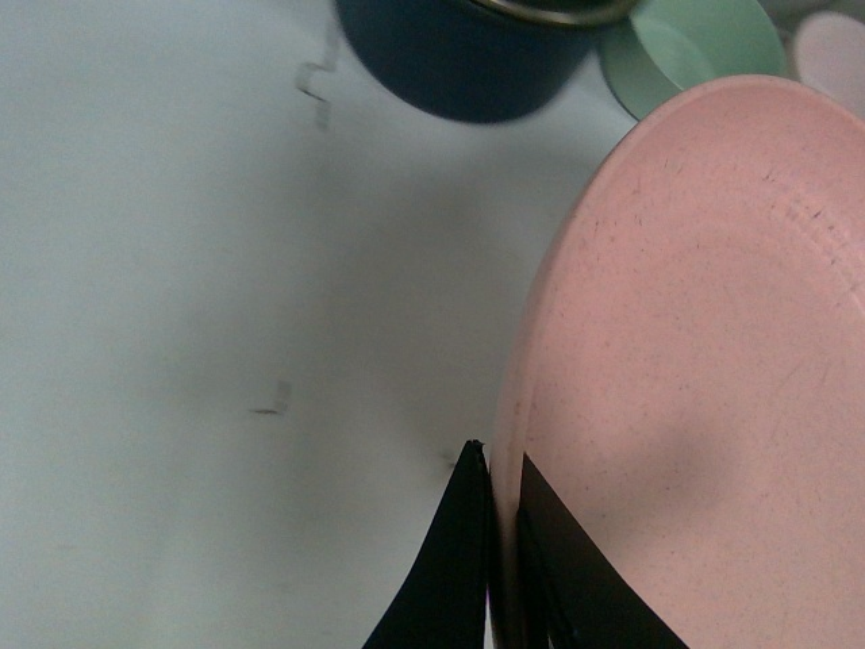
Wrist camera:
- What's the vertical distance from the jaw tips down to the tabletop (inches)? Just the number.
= 6.1
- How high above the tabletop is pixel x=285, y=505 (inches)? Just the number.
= 0.0
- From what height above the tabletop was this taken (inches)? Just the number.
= 9.9
